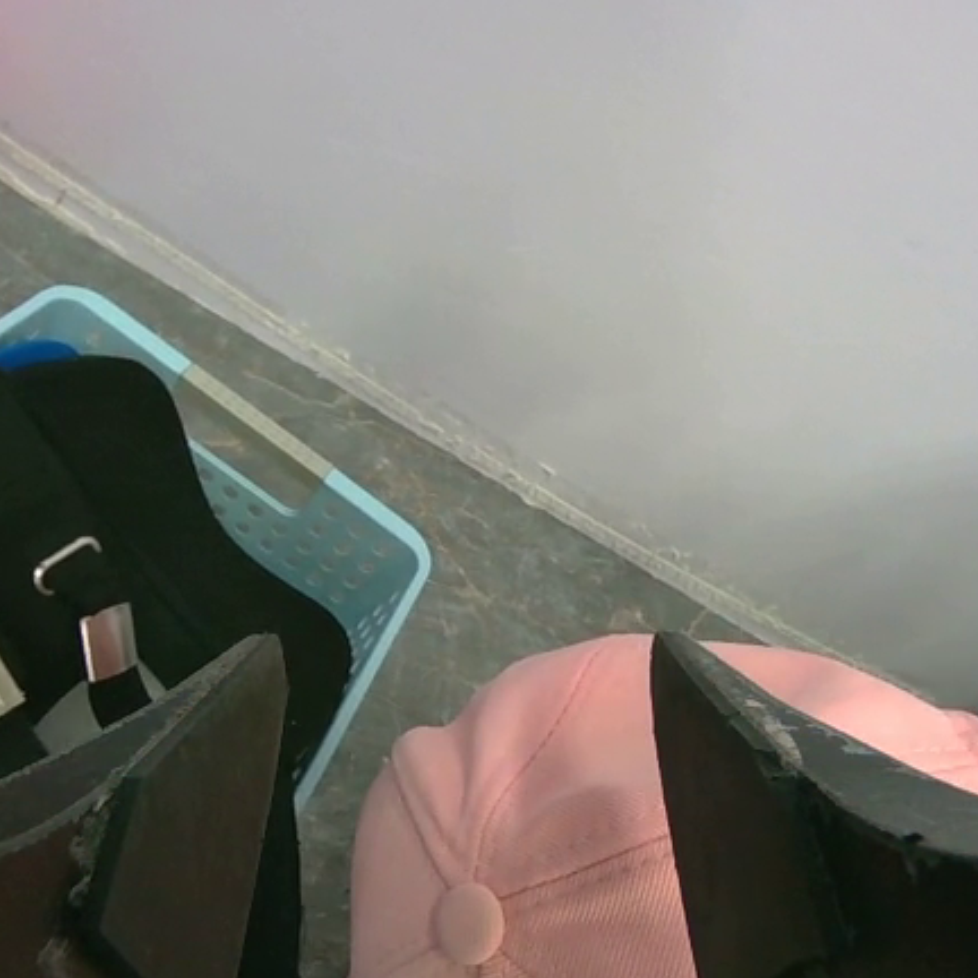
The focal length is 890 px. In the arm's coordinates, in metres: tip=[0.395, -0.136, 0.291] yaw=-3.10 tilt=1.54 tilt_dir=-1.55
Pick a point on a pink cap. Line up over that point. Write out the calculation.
Pink cap: at (521, 945)
Going straight down, the gripper lands at: (80, 968)
Offset right in the image ≈ 0.048 m
Offset up in the image ≈ -0.029 m (measured parallel to the ground, though from here the point appears above the landing spot)
Image right, in the arm's axes = (cos(yaw), sin(yaw)) = (cos(-3.10), sin(-3.10)) = (-0.999, -0.042)
Image up, in the arm's axes = (-sin(yaw), cos(yaw)) = (0.042, -0.999)
Move = offset right · image right + offset up · image up = 0.048 · (-0.999, -0.042) + (-0.029) · (0.042, -0.999) = (-0.049, 0.027) m
Target = tip + move = (0.395, -0.136) + (-0.049, 0.027) = (0.346, -0.109) m
Length of the move = √((-0.049)² + 0.027²) = 0.056 m
Lined up to begin with (within 0.02 m)? 0.056 ≥ 0.02, so no
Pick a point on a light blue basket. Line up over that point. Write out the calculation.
Light blue basket: at (340, 548)
Going straight down, the gripper lands at: (80, 968)
Offset right in the image ≈ 0.063 m
Offset up in the image ≈ 0.188 m
Image right, in the arm's axes = (cos(yaw), sin(yaw)) = (cos(-3.10), sin(-3.10)) = (-0.999, -0.042)
Image up, in the arm's axes = (-sin(yaw), cos(yaw)) = (0.042, -0.999)
Move = offset right · image right + offset up · image up = 0.063 · (-0.999, -0.042) + 0.188 · (0.042, -0.999) = (-0.055, -0.190) m
Target = tip + move = (0.395, -0.136) + (-0.055, -0.190) = (0.340, -0.326) m
Length of the move = √((-0.055)² + (-0.190)²) = 0.198 m
Lined up to begin with (within 0.02 m)? 0.198 ≥ 0.02, so no
